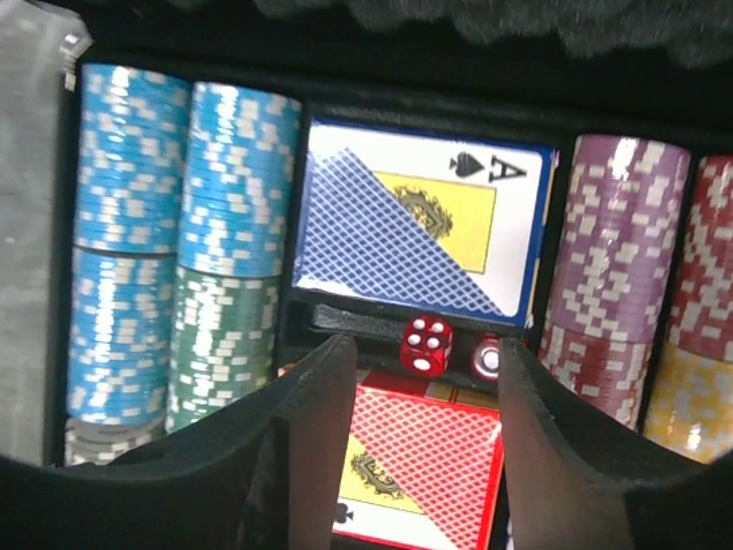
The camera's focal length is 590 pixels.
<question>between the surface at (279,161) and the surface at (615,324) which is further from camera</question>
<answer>the surface at (279,161)</answer>
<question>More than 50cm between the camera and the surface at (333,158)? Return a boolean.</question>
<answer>false</answer>
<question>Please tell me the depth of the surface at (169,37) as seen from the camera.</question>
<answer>22.6cm</answer>
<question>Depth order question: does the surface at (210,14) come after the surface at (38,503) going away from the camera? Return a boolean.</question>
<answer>true</answer>
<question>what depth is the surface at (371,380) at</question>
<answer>23.4cm</answer>
